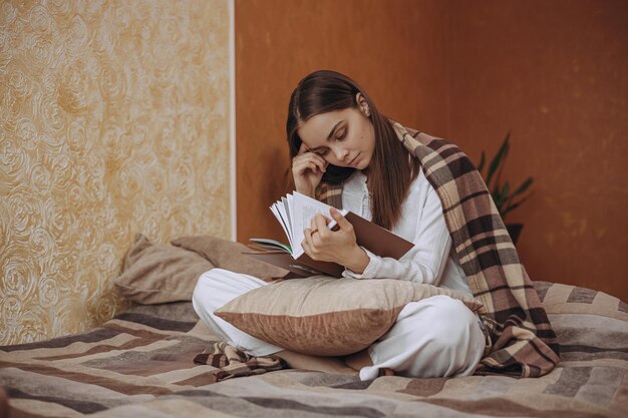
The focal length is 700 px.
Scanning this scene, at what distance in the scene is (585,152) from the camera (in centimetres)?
407

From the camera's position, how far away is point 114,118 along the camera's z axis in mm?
2434

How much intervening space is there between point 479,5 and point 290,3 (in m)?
1.76

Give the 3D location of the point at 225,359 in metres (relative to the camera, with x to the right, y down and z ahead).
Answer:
(-0.23, 0.40, 1.84)

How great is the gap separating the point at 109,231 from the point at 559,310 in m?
1.50

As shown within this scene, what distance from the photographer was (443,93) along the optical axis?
4.63 m

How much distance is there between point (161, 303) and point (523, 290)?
3.99 feet

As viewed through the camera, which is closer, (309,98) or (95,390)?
(95,390)

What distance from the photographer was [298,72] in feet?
10.8

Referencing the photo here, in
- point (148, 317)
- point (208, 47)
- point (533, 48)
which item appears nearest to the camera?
point (148, 317)

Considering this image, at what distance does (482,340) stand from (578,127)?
2852 mm

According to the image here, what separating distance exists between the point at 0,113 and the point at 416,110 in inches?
110

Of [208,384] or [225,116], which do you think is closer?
[208,384]

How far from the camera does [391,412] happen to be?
1284 millimetres

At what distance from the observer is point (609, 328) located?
191 centimetres

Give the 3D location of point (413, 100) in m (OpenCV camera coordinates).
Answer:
(0.62, -0.67, 4.32)

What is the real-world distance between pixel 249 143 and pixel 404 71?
1591 millimetres

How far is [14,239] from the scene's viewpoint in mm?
2080

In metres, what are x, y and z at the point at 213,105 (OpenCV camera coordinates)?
(-0.41, -0.42, 2.88)

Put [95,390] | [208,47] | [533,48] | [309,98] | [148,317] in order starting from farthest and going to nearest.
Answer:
[533,48] → [208,47] → [148,317] → [309,98] → [95,390]

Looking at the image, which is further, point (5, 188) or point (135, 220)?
point (135, 220)

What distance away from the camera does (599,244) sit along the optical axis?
4.05 meters

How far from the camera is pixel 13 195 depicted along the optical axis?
6.81ft
